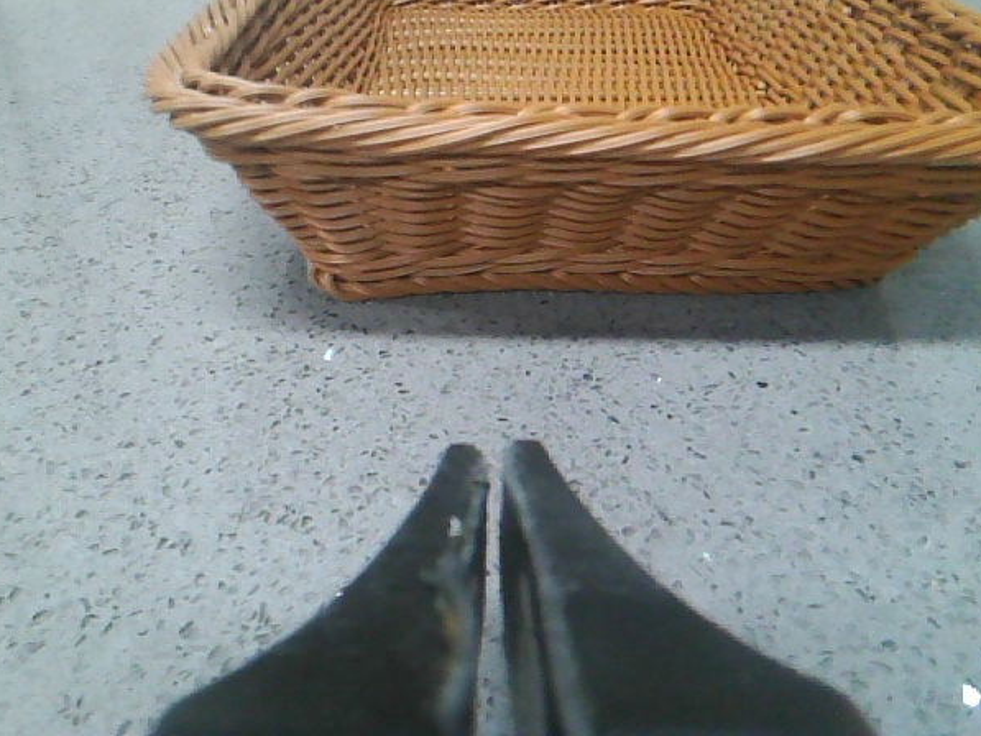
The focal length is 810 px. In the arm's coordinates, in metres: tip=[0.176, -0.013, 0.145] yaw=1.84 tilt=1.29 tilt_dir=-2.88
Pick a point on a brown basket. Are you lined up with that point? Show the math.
Brown basket: at (590, 194)
Going straight down, the gripper lands at: (473, 691)
Offset right in the picture ≈ 0.025 m
Offset up in the picture ≈ 0.100 m
Picture right, in the arm's axes = (cos(yaw), sin(yaw)) = (cos(1.84), sin(1.84)) = (-0.266, 0.964)
Picture up, in the arm's axes = (-sin(yaw), cos(yaw)) = (-0.964, -0.266)
Move = offset right × picture right + offset up × picture up = 0.025 × (-0.266, 0.964) + 0.100 × (-0.964, -0.266) = (-0.103, -0.003) m
Target = tip + move = (0.176, -0.013) + (-0.103, -0.003) = (0.073, -0.016) m
Length of the move = √((-0.103)² + (-0.003)²) = 0.103 m
Lined up (within 0.02 m)? 0.103 ≥ 0.02, so no
